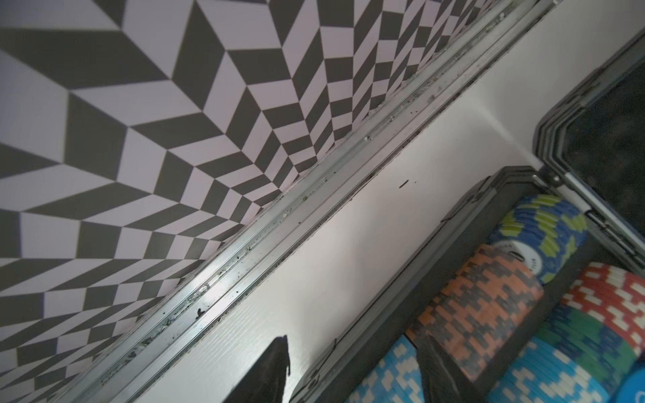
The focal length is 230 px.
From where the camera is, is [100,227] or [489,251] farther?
[489,251]

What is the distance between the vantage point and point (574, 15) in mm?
226

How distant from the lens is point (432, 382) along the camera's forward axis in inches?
2.91

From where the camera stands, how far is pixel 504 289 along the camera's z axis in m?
0.13

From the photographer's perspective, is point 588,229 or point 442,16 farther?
point 442,16

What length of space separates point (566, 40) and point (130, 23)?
344mm

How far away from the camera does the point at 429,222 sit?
19.9 centimetres

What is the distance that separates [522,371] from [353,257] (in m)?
0.12

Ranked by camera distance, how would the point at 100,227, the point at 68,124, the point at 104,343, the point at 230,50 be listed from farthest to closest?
the point at 104,343
the point at 100,227
the point at 230,50
the point at 68,124

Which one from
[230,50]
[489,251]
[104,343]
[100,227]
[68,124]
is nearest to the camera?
[68,124]

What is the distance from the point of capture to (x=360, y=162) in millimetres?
233

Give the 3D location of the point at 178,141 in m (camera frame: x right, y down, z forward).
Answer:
(-0.076, -0.030, 0.113)

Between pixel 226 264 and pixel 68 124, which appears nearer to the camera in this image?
pixel 68 124

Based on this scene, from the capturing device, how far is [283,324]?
8.14 inches

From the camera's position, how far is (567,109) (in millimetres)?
146

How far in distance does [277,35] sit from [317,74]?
4.0cm

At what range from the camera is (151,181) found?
0.393 ft

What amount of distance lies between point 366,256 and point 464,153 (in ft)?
0.41

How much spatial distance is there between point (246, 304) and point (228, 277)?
3.0cm

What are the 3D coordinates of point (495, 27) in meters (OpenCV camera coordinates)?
(0.185, -0.189, 0.253)

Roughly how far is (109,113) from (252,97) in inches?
2.35

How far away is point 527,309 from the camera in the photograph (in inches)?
4.93

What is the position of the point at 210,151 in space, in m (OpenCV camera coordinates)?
(-0.070, -0.030, 0.132)
